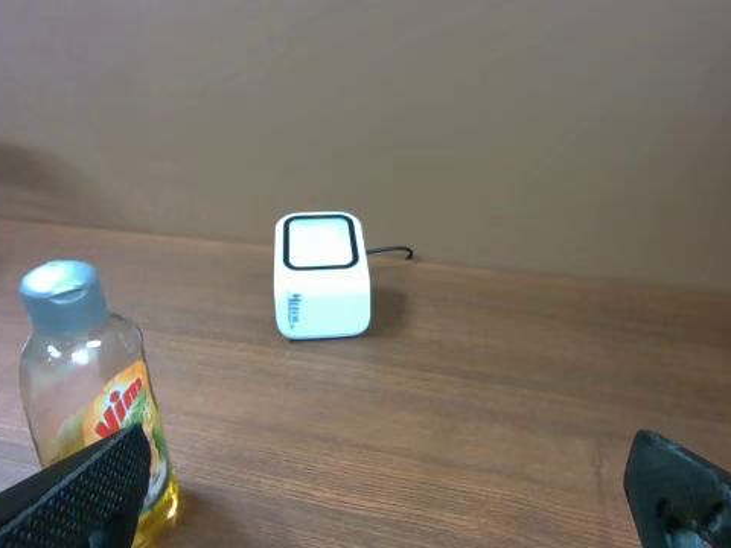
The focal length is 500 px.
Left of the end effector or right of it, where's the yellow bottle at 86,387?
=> Left.
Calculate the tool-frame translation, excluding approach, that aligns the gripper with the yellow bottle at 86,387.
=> 142 mm to the left, then 73 mm down.
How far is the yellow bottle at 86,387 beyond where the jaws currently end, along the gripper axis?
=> 113 mm.
